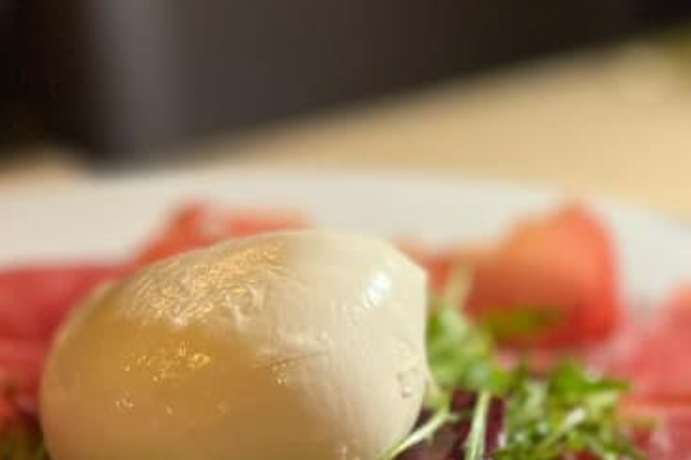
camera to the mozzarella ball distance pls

48.5 cm

